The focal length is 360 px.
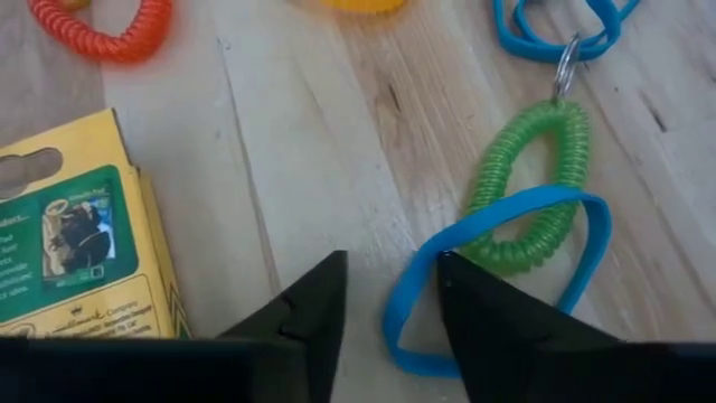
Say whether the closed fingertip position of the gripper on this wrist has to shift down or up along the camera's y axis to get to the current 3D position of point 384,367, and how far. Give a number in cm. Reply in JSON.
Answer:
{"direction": "down", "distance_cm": 2.9}

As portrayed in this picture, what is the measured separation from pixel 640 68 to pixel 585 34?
0.022m

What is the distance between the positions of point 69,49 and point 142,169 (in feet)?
0.183

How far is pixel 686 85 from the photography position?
12.4cm

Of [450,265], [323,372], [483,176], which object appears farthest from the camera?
[483,176]

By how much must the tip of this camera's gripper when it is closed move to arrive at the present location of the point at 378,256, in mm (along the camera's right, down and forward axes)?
(-4, -2, 2)

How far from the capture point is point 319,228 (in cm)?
11.3

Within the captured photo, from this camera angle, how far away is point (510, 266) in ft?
0.344

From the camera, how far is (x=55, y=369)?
0.035 meters

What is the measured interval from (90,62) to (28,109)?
0.026 meters

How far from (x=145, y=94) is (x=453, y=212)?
0.112 m

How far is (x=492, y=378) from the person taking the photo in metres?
0.071

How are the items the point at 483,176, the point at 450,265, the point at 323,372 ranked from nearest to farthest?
the point at 323,372 → the point at 450,265 → the point at 483,176

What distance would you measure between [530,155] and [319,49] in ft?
0.265

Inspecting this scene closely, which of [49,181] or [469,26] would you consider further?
[469,26]

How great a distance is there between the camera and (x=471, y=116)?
0.122m

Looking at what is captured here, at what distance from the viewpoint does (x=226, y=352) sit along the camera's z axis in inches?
1.35

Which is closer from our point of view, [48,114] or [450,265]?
[450,265]

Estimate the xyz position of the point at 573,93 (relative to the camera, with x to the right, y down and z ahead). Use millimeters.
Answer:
(74, -37, 124)

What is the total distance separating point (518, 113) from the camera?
12.2cm

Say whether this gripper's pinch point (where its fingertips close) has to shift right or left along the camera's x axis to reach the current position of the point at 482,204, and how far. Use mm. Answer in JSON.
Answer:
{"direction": "right", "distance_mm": 28}

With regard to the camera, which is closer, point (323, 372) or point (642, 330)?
point (323, 372)

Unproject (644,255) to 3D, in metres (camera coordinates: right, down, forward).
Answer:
(0.088, 0.016, 0.111)

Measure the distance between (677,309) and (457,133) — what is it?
0.084 m

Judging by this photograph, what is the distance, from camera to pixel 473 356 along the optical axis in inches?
3.14

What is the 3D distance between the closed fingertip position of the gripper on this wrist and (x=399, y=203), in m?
0.019

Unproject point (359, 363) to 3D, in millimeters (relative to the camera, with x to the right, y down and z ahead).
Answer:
(0, 46, 104)
